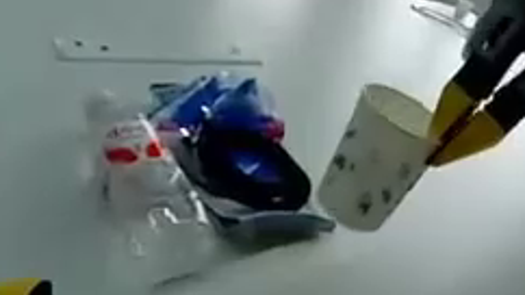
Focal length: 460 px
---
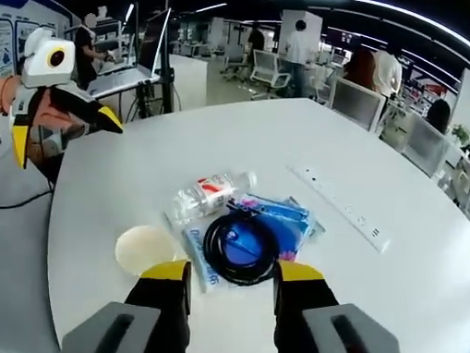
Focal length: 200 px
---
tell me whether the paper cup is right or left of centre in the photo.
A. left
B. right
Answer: A. left
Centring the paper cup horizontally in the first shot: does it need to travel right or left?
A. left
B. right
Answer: A. left
